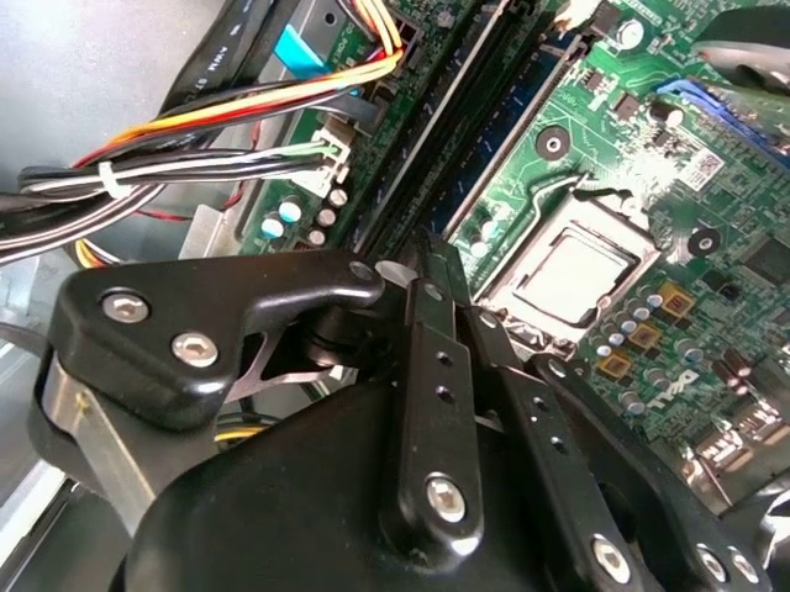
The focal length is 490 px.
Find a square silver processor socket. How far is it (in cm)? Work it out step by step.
Position in the image: (565, 274)
Endpoints: (521, 323), (621, 216)
Size in the image = √((621 − 521)² + (323 − 216)²) = 146 px
Actual size ≈ 5.6 cm
Distance from the camera = focal length × actual size / size in the image = 490 × 5.6 / 146 = 18.8 cm
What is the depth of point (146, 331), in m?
0.074
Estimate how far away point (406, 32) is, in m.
0.146
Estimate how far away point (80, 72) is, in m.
0.174
